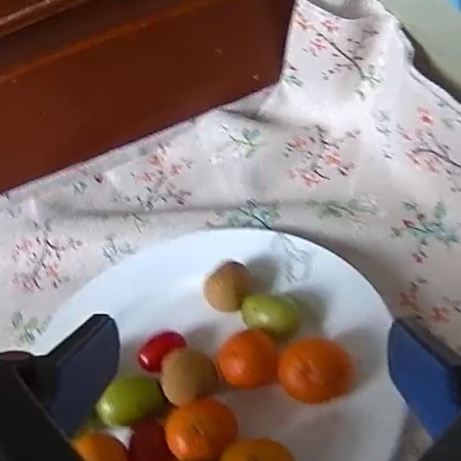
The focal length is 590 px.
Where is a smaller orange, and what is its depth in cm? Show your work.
Position in the image: (247, 357)
Endpoints: (216, 358), (277, 358)
Span in pixels = 277 - 216 = 61 px
Physical span ≈ 2.9 cm
Distance = focal length × physical span / span in pixels = 590 × 2.9 / 61 = 28.0 cm
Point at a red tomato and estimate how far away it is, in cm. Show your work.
Position in the image: (159, 347)
Endpoints: (141, 367), (178, 332)
Span in pixels = √((178 - 141)² + (367 - 332)²) = 51 px
Physical span ≈ 2.6 cm
Distance = focal length × physical span / span in pixels = 590 × 2.6 / 51 = 30.1 cm
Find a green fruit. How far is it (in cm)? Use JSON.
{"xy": [128, 401], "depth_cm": 26.8}
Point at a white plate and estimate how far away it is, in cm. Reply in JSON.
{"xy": [344, 439], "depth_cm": 24.8}
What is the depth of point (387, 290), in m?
0.31
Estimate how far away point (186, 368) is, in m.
0.28
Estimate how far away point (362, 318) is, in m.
0.29
